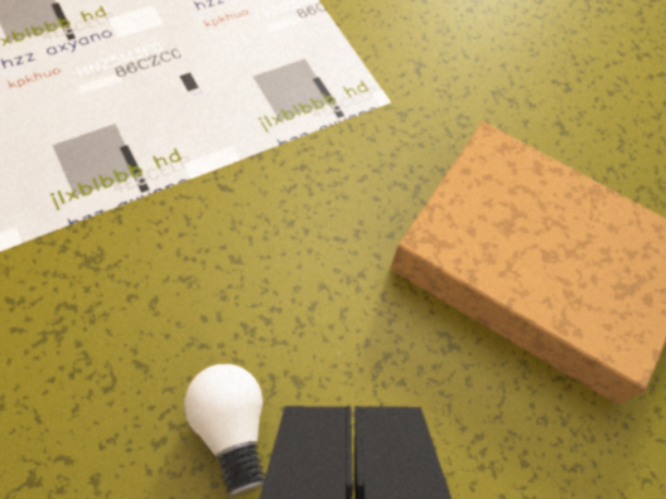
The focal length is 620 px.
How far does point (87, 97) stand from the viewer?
282 mm

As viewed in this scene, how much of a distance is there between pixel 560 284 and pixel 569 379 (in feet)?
0.12

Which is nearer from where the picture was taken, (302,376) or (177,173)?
(302,376)

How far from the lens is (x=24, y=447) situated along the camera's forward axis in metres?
0.21

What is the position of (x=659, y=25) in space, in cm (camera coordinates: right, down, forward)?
(17.2, -11.8, 33.0)

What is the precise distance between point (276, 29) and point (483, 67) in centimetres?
10.3

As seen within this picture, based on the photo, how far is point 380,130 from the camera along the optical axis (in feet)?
0.94

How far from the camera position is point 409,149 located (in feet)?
0.92

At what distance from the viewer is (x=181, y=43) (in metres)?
0.30

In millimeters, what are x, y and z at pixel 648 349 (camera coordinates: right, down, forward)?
(113, 36, 220)

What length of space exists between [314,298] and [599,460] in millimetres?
121

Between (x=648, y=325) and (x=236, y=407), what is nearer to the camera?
(x=236, y=407)

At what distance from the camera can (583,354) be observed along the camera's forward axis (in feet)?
0.72

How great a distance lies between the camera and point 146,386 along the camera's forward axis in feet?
0.73

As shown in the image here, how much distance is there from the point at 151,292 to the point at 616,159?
0.21m

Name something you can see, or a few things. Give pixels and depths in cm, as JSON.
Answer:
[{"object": "bulb", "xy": [228, 424], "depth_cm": 19.8}, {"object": "box", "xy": [553, 262], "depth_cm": 23.4}]

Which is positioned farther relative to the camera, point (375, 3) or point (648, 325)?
point (375, 3)

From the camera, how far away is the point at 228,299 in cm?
24.2
